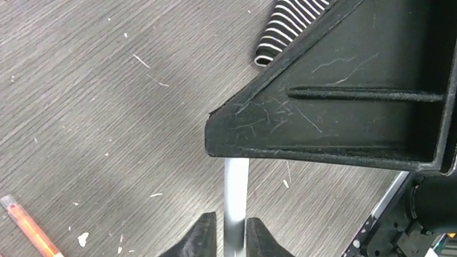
From the camera's view, the space between the orange pen at pixel (24, 221) and the white pen at pixel (237, 167) lies on which side of the white pen at pixel (237, 167), right or left?
Answer: left
If you push the orange pen at pixel (24, 221) sideways from its right side, as seen from the camera, does it move toward the gripper or away from the gripper?
Answer: away from the gripper
